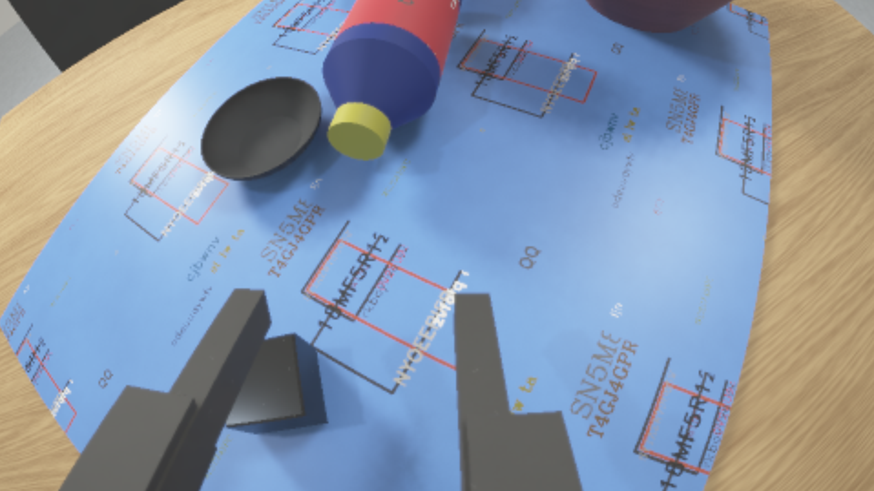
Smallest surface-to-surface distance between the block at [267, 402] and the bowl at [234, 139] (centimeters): 9.6 cm
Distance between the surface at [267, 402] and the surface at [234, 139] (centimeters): 17.8 cm
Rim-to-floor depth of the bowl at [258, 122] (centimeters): 1.9 cm
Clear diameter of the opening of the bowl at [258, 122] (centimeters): 7.9 cm
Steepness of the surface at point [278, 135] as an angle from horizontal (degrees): 0 deg
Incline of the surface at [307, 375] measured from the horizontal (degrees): 89 deg
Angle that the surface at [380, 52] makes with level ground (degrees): 39 deg
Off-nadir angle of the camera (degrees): 28 deg
